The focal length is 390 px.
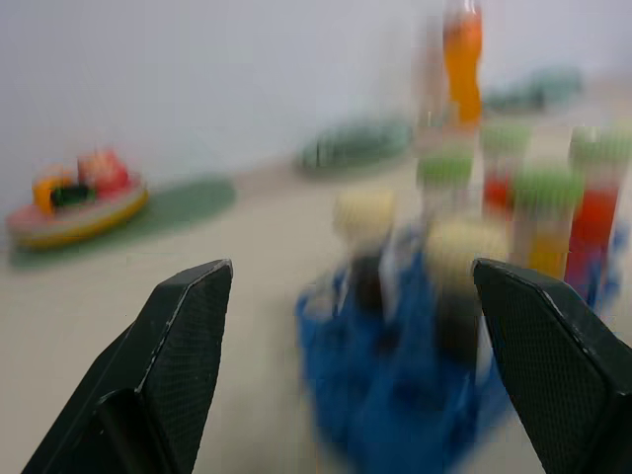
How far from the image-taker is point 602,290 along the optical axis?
0.269 m

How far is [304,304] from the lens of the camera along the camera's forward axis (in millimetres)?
254

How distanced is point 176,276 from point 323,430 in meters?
0.137

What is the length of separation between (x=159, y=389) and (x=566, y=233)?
0.206 meters

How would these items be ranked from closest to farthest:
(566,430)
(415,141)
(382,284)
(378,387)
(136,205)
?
(566,430), (378,387), (382,284), (136,205), (415,141)

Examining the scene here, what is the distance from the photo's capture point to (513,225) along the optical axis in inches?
8.16

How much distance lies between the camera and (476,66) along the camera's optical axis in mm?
648

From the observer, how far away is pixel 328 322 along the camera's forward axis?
0.780 ft

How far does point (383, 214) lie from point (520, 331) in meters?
0.121

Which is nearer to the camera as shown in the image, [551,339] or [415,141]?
[551,339]

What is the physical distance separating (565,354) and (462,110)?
686mm

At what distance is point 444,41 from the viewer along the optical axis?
64.4cm

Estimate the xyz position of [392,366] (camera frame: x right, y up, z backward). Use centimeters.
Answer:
(3.9, -6.6, -20.0)

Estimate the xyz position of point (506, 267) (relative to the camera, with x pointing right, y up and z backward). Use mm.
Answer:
(44, -7, -91)

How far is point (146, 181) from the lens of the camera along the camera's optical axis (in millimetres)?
661

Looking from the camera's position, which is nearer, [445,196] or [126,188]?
[445,196]

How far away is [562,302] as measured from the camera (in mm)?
70

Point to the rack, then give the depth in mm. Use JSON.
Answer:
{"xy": [395, 395], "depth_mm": 183}
